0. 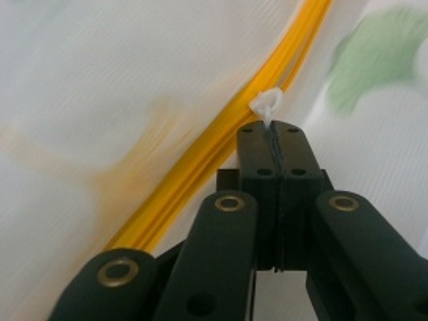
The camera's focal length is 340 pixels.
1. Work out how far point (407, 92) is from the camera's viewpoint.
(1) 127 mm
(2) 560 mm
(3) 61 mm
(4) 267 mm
(1) 127 mm
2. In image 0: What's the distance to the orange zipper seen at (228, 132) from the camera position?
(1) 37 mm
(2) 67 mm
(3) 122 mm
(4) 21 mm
(3) 122 mm
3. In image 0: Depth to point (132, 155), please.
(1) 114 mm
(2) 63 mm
(1) 114 mm
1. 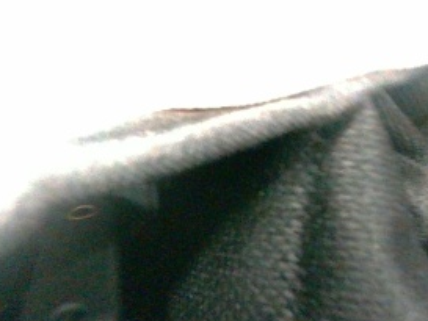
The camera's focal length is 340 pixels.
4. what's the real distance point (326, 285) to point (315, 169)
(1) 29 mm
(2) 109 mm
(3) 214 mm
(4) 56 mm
(1) 29 mm
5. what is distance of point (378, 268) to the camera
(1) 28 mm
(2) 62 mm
(2) 62 mm
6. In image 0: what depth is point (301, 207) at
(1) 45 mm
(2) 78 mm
(2) 78 mm
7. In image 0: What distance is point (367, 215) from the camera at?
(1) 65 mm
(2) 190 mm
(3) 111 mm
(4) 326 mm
(1) 65 mm
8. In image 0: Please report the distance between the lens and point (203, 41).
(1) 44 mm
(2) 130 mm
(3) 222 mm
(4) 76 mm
(2) 130 mm
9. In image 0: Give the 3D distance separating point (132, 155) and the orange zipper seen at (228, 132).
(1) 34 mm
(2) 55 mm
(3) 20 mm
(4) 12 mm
(1) 34 mm
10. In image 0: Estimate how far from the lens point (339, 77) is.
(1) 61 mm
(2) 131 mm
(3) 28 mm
(2) 131 mm
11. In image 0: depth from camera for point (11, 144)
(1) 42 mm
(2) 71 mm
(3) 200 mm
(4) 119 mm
(4) 119 mm
